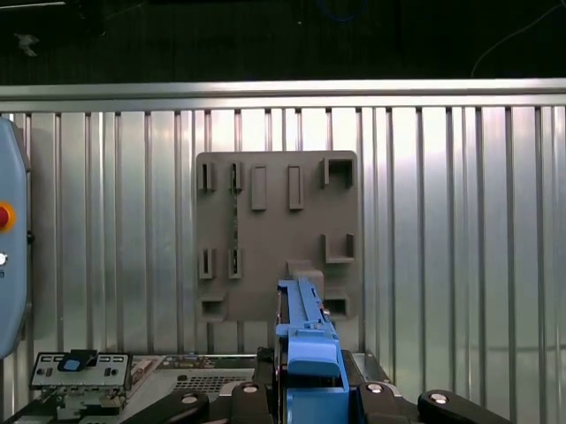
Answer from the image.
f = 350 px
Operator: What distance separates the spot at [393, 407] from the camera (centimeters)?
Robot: 10.0 centimeters
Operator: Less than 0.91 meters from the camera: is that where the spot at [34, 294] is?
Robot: yep
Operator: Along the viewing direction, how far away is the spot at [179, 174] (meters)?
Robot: 0.456 meters
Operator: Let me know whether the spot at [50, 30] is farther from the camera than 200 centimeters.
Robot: nope
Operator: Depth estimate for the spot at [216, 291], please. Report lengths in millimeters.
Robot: 444 millimeters
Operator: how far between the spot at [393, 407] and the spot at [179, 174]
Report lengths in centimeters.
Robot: 40.8 centimeters
